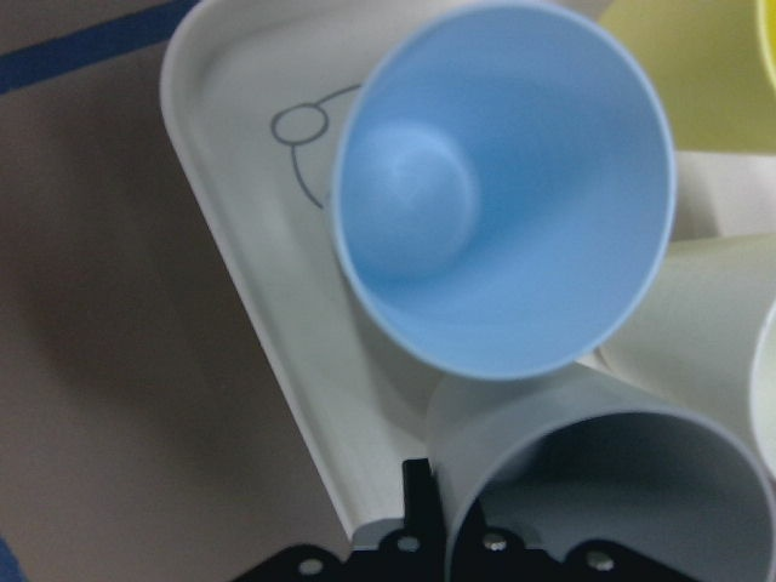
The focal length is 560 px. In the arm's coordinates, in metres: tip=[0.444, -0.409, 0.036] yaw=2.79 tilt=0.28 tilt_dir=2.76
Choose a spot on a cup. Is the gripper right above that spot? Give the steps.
Cup: at (707, 51)
Spot straight below the gripper: (392, 439)
Error right in the image ≈ 0.064 m
Error up in the image ≈ 0.117 m
Image right, in the arm's axes = (cos(yaw), sin(yaw)) = (cos(2.79), sin(2.79)) = (-0.939, 0.344)
Image up, in the arm's axes = (-sin(yaw), cos(yaw)) = (-0.344, -0.939)
Move = error right × image right + error up × image up = 0.064 × (-0.939, 0.344) + 0.117 × (-0.344, -0.939) = (-0.100, -0.088) m
Target = tip + move = (0.444, -0.409) + (-0.100, -0.088) = (0.344, -0.497) m
Distance to move = √((-0.100)² + (-0.088)²) = 0.133 m
Lined up (within 0.02 m)? 0.133 ≥ 0.02, so no
